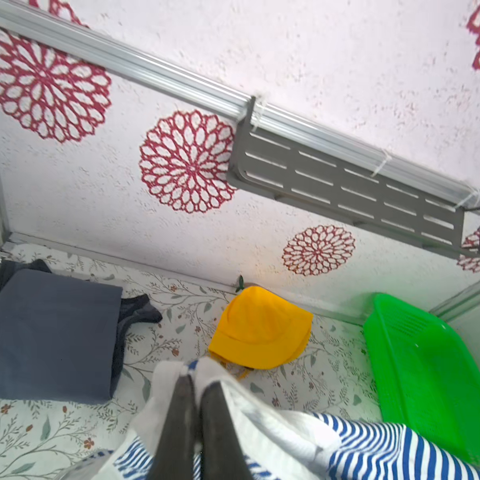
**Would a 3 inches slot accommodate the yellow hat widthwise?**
No

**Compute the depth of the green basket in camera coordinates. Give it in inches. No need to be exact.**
27 inches

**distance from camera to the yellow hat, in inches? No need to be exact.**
24 inches

